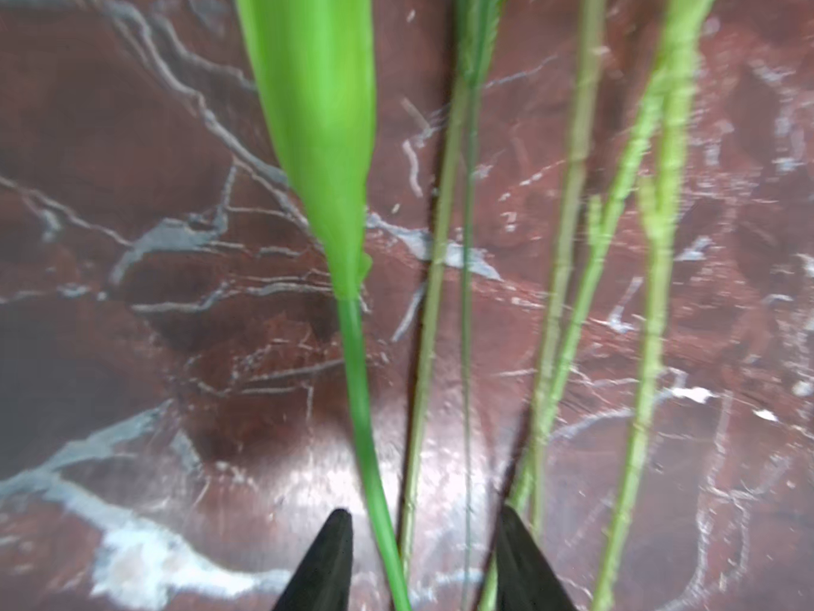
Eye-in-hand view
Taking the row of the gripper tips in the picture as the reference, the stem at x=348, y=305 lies above it.
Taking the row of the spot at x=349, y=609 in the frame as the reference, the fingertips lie above it.
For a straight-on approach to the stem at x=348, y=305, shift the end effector 2 centimeters left and 4 centimeters up.
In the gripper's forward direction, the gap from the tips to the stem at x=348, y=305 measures 3 centimeters.
